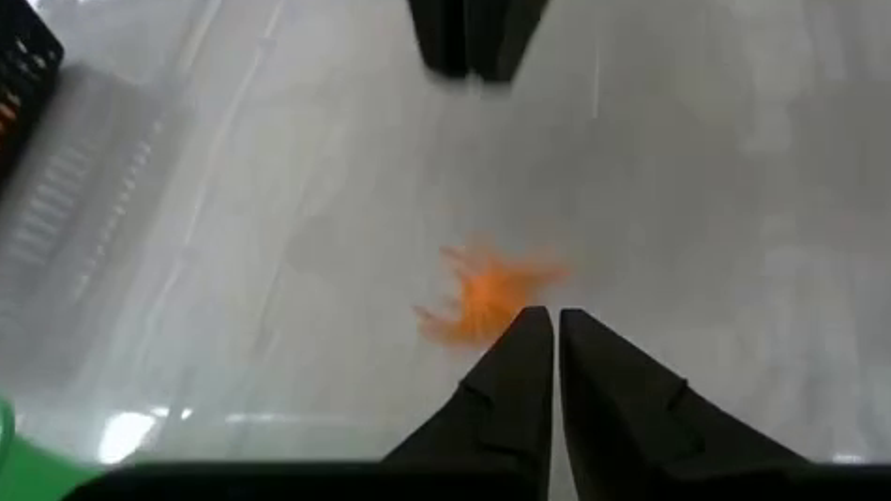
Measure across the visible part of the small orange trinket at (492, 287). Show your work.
True size ≈ 2.2 cm
Endpoints: (478, 346), (501, 253)
Apparent size = √((501 - 478)² + (346 - 253)²) = 96 px
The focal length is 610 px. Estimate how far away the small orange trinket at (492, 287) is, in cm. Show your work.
Distance from the camera = focal length · true size / apparent size = 610 · 2.2 / 96 = 14.0 cm
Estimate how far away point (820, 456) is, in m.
0.102
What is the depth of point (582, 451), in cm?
8.7
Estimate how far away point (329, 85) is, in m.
0.193
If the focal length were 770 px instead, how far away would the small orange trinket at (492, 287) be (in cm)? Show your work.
Distance from the camera = focal length · true size / apparent size = 770 · 2.2 / 96 = 17.6 cm
